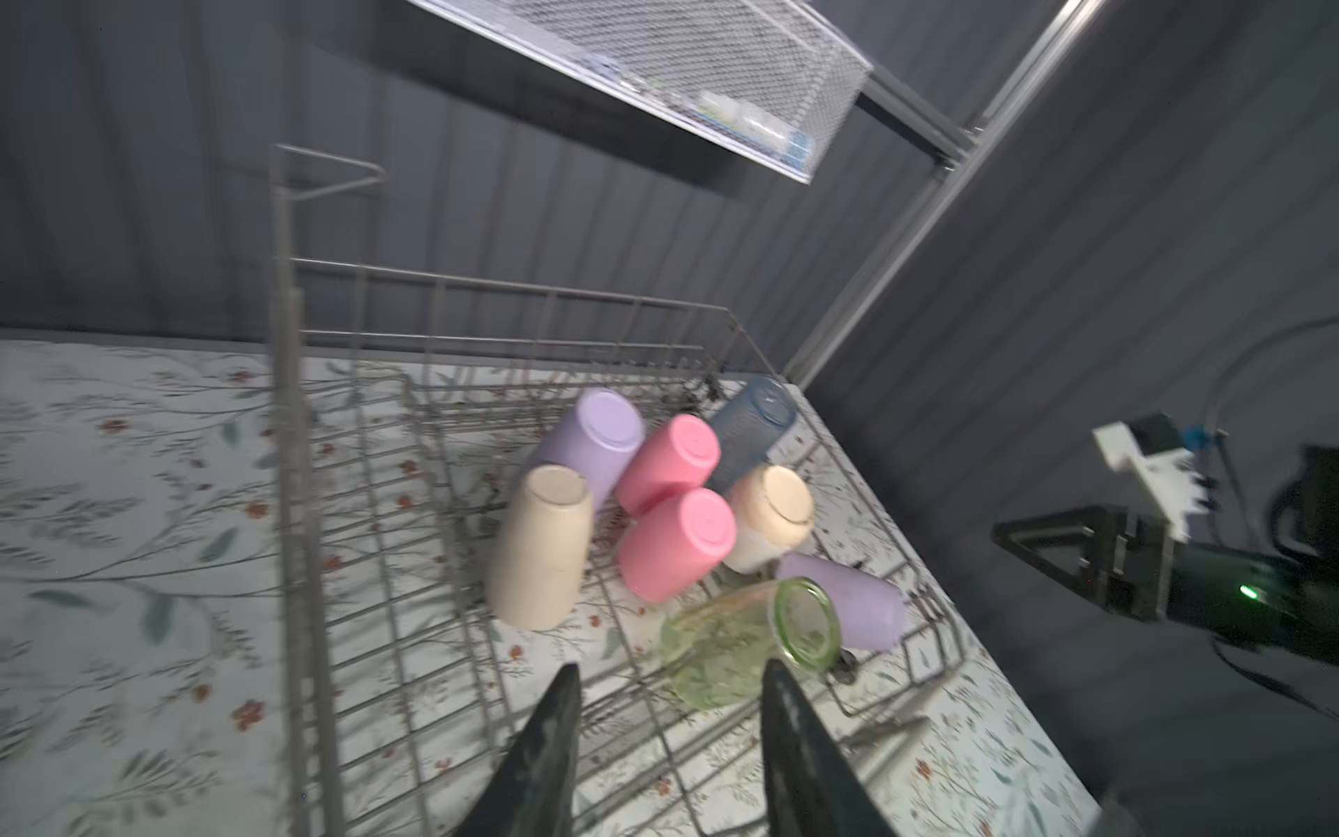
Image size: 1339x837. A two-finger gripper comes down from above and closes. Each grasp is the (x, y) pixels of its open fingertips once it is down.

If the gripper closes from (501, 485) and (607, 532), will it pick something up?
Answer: Yes

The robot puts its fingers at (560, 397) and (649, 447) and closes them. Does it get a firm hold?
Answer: No

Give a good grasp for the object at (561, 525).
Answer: [[543, 424], [640, 474]]

